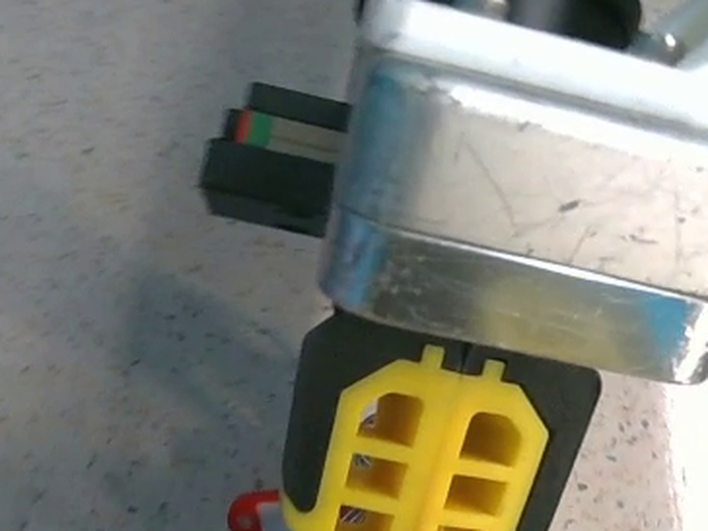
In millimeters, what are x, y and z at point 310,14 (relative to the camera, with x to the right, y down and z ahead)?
(-22, -127, 395)

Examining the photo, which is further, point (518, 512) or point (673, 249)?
point (518, 512)

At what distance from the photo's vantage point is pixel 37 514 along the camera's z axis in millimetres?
280

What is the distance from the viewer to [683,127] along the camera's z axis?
68mm

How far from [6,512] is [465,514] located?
215 millimetres

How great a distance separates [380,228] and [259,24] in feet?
1.140

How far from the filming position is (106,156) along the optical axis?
0.359 m

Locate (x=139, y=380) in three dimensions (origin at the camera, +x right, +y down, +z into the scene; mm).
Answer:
(-87, 47, 304)

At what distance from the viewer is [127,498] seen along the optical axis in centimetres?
28.0

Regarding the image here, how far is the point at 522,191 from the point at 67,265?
0.299 metres

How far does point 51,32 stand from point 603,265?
1.296ft

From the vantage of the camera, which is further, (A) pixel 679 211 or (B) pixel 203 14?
(B) pixel 203 14

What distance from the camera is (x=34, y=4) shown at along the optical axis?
1.349ft

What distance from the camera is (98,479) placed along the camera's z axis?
0.934 feet

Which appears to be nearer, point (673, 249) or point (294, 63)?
point (673, 249)

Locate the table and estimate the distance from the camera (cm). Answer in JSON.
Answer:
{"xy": [84, 405], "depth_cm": 30.0}

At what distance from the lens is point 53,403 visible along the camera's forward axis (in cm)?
30.1

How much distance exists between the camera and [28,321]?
0.319 metres

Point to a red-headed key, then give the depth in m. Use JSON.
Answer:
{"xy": [249, 518], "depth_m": 0.270}
